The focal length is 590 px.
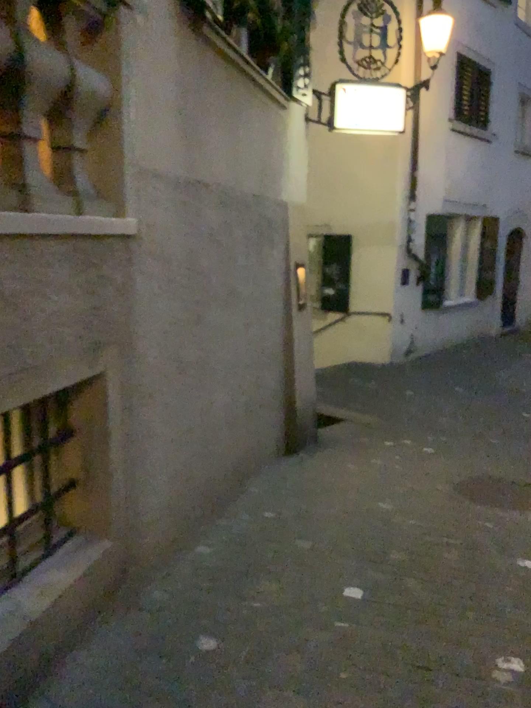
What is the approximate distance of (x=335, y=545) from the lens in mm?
3260

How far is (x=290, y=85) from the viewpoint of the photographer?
483cm

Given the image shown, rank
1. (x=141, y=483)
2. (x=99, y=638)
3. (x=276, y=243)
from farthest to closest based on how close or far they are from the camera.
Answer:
(x=276, y=243), (x=141, y=483), (x=99, y=638)

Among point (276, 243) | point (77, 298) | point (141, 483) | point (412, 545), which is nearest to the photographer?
point (77, 298)

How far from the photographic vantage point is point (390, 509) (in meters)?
3.90

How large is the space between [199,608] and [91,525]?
2.00 ft

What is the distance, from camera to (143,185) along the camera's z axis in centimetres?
246

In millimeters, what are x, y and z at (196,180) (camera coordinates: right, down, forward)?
(-351, -859, 3047)

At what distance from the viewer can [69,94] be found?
200 centimetres

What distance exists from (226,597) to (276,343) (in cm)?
263

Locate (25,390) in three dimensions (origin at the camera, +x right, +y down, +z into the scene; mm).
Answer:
(-726, 133, 1790)

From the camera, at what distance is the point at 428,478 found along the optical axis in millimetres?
4625

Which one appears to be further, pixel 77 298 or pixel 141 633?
pixel 141 633

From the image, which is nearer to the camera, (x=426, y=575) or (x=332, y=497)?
(x=426, y=575)

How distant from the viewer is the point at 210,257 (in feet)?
10.9

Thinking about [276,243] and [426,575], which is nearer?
[426,575]

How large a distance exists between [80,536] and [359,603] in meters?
1.26

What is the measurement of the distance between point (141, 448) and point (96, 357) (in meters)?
0.58

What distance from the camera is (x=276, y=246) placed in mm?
4805

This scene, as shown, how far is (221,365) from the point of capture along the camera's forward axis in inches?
144

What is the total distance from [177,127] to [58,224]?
113cm

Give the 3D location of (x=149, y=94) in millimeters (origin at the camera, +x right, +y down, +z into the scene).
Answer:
(-476, -1044, 2445)

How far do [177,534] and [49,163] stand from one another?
191cm
